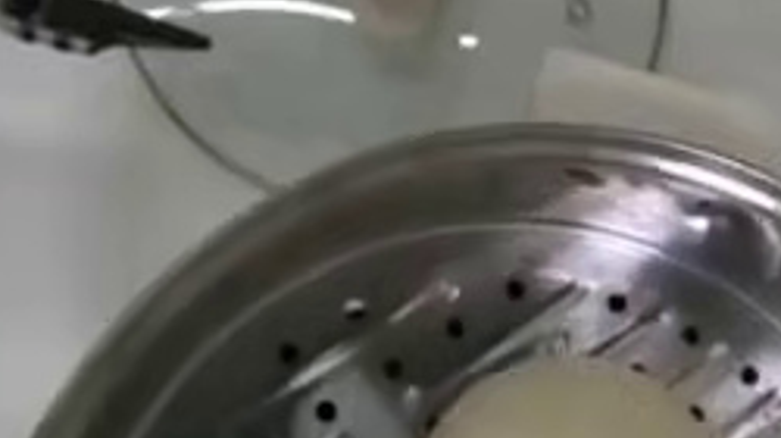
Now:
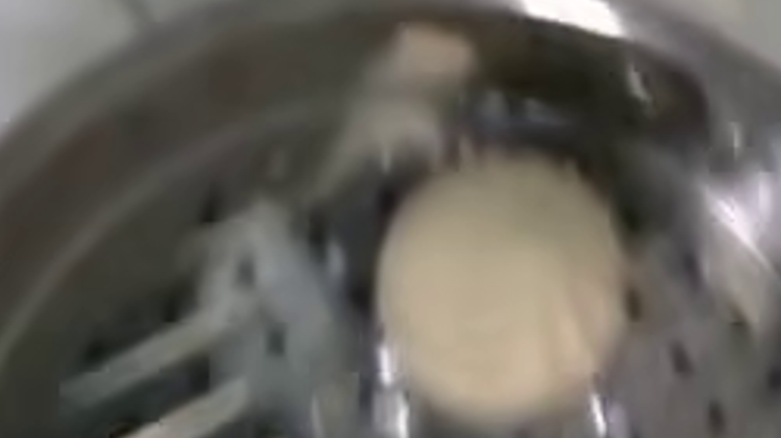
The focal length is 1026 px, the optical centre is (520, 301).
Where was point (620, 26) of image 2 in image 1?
[683, 175]
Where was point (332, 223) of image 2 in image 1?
[407, 358]
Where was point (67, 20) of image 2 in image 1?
[112, 136]
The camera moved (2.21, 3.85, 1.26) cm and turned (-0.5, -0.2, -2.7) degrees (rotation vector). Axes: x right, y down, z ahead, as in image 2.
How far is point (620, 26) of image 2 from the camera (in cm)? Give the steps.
Match in image 1: (683, 175)
Lens distortion: small
Corrected for the turn = (683, 175) rotated by (0.5, 0.2, 2.7) degrees = (693, 174)
Disparity in y = 174 - 26 = 148 px
Pixels from centre = 174 - 301 = -127 px
Depth = (focal length * move down - pixels from centre * move ahead) / disparity = (1026 * 3.85 - (-127) * 1.26) / 148 = (3950.1 - (-160.02)) / 148 = 4110.12 / 148 = 27.8 cm
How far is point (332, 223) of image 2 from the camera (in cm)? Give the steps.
Match in image 1: (407, 358)
Lens distortion: small
Corrected for the turn = (407, 358) rotated by (0.5, 0.2, 2.7) degrees = (408, 344)
Disparity in y = 344 - 223 = 121 px
Pixels from centre = 344 - 301 = 43 px
Depth = (focal length * move down - pixels from centre * move ahead) / disparity = (1026 * 3.85 - 43 * 1.26) / 121 = (3950.1 - 54.18) / 121 = 3895.92 / 121 = 32.2 cm
